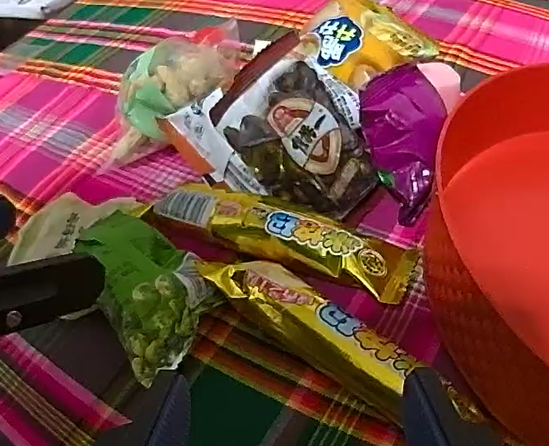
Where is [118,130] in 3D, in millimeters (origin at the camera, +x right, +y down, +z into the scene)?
(-103, -62, 320)

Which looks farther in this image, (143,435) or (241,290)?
(241,290)

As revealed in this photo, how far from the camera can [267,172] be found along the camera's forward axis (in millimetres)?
222

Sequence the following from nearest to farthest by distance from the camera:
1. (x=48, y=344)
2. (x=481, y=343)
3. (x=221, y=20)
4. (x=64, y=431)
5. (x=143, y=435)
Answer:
(x=143, y=435), (x=481, y=343), (x=64, y=431), (x=48, y=344), (x=221, y=20)

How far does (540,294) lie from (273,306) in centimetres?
11.4

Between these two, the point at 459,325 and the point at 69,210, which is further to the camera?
the point at 69,210

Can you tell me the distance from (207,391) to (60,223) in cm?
11.3

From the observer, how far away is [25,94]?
376 mm

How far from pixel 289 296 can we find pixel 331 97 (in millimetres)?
102

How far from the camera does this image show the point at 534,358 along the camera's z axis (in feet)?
0.418

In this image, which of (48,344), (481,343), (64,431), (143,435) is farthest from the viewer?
(48,344)

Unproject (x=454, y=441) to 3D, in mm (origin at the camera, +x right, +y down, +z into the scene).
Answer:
(33, 40, 83)

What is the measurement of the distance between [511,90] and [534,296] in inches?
4.28

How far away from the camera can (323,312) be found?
0.601 feet

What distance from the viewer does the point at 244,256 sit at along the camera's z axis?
0.225m

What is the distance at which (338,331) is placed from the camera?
17.6 cm

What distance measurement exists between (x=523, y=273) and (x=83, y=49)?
1.311 feet

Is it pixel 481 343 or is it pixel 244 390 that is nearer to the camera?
pixel 481 343

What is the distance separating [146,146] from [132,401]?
0.146 metres

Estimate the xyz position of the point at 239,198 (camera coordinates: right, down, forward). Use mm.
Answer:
(-15, -11, 225)

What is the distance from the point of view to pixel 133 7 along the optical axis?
1.554 ft

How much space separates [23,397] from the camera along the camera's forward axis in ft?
0.630

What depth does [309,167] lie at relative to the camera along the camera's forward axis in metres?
0.218
